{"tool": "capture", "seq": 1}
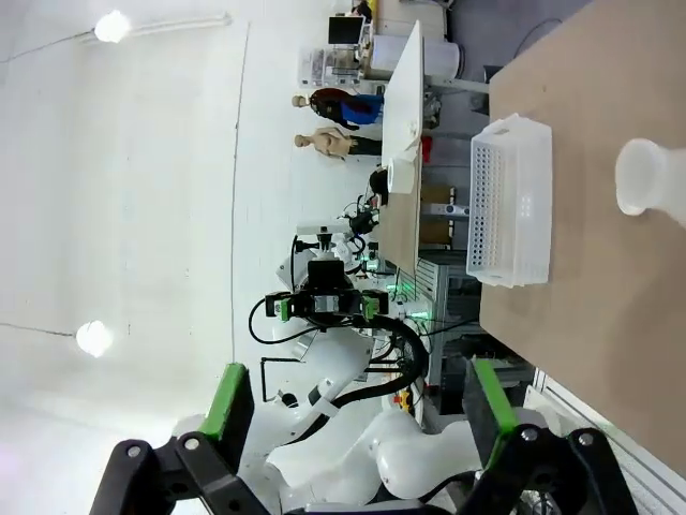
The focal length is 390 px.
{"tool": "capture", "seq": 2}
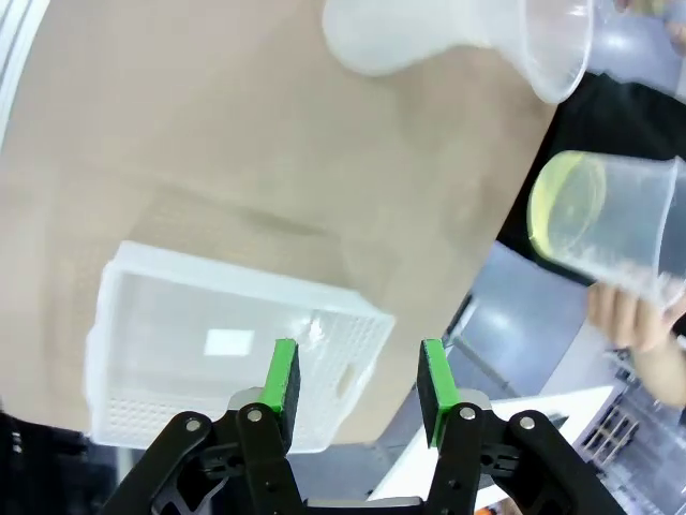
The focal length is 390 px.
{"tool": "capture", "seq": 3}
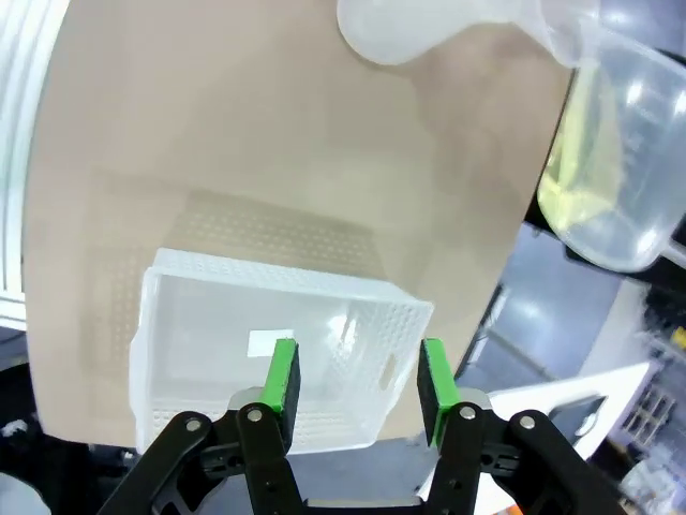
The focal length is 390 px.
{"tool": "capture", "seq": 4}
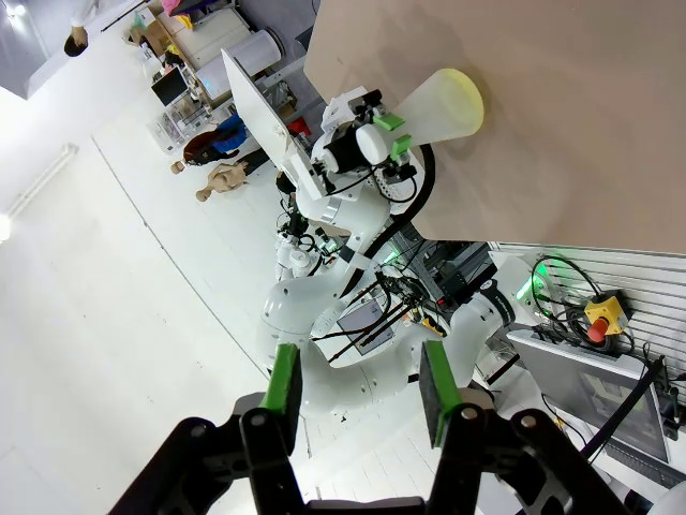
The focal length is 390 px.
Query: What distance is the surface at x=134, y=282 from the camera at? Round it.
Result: 4.6 m.
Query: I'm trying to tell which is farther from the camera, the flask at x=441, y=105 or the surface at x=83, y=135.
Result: The surface at x=83, y=135.
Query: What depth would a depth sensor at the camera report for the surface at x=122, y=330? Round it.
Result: 4.5 m.
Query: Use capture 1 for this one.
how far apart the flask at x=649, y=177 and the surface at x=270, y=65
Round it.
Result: 5.1 m.
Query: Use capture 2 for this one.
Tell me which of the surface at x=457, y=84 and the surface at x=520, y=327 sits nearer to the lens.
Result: The surface at x=457, y=84.
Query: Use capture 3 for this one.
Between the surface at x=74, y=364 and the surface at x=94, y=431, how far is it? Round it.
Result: 0.1 m.
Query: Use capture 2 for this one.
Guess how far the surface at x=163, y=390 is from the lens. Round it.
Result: 0.4 m.
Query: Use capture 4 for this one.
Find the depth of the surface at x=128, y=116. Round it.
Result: 4.4 m.
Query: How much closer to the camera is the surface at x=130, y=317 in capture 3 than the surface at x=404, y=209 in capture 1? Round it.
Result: 1.5 m.
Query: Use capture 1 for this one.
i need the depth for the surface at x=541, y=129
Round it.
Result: 0.6 m.
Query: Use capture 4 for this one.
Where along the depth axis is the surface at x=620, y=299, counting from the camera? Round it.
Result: 0.7 m.
